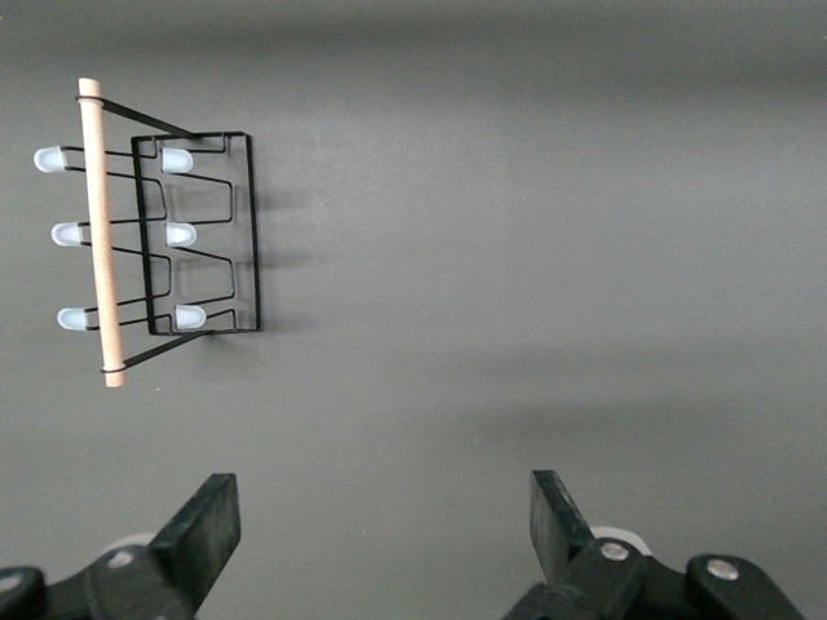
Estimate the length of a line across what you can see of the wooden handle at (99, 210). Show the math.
Actual span ~ 25.0 cm
Edge pixels: (88, 79), (114, 386)
Span in pixels = sqrt((114 - 88)**2 + (386 - 79)**2) = 308 px
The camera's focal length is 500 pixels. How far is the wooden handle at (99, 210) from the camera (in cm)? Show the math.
Distance from the camera = focal length * actual span / span in pixels = 500 * 25.0 / 308 = 40.6 cm
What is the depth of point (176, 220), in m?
0.579
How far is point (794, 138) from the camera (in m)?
0.542
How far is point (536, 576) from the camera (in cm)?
62.8
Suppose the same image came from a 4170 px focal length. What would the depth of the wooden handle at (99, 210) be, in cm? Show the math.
Distance from the camera = focal length * actual span / span in pixels = 4170 * 25.0 / 308 = 338.5 cm
